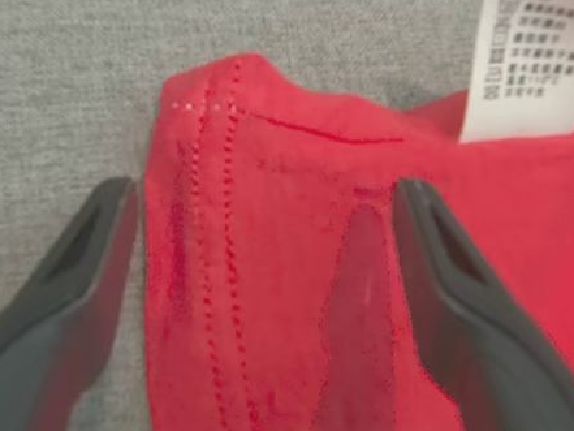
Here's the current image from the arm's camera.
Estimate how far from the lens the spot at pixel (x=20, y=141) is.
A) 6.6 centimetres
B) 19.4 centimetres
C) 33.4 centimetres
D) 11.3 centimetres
D
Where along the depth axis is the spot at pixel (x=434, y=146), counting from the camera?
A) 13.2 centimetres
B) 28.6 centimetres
A
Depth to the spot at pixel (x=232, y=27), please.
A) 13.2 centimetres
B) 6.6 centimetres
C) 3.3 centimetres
A
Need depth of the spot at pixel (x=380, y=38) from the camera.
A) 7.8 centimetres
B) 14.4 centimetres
B
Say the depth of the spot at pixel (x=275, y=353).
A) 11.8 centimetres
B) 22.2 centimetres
A
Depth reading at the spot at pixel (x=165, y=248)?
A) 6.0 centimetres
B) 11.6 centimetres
B
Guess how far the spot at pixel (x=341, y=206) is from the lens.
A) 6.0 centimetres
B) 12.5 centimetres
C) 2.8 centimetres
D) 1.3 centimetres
B
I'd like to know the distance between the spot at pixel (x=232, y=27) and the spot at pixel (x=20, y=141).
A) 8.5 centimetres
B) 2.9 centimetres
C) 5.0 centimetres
C
